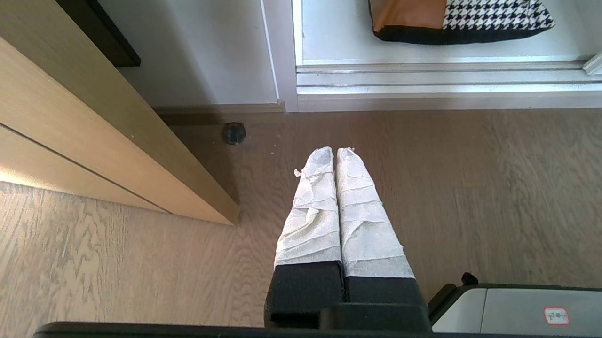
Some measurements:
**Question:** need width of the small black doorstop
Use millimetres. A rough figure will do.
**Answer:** 63

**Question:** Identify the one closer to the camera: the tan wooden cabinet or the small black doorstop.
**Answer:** tan wooden cabinet

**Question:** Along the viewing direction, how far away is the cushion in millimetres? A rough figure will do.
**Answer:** 720

